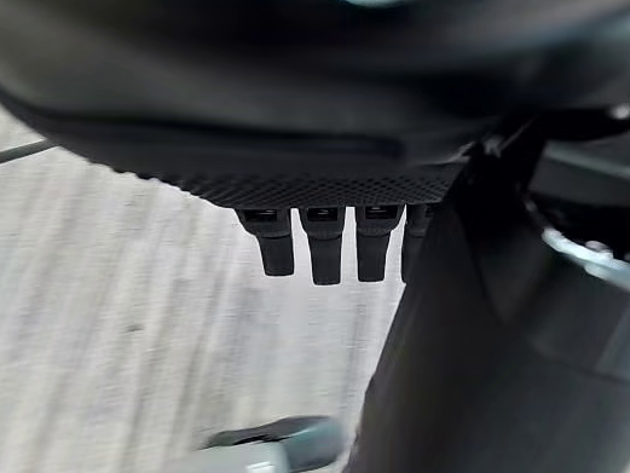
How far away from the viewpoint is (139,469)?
1.703ft

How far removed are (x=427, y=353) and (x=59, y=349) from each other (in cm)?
61.5

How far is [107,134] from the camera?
0.211ft

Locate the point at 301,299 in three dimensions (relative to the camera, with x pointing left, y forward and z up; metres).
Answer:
(0.020, 0.582, -0.100)

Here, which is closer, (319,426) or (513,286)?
(513,286)

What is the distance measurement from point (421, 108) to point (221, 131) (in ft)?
0.106

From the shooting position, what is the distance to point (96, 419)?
52.6 cm

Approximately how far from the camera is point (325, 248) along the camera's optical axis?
160 mm

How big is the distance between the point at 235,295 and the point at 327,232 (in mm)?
453

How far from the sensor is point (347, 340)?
0.581 meters

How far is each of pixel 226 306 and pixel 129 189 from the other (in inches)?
9.20

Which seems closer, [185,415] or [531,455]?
[531,455]

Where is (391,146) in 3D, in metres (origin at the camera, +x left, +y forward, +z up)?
(-0.013, 0.063, 0.016)

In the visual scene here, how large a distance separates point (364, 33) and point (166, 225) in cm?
58.5

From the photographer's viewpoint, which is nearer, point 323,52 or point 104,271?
point 323,52

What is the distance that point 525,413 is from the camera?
0.200 feet

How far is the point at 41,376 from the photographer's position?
20.89 inches

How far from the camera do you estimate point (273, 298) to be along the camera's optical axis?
0.578 m

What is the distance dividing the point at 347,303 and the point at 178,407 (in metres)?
0.287

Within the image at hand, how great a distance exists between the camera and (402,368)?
81 mm

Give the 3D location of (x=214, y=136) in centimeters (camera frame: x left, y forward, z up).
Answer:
(1.7, 6.3, 1.7)
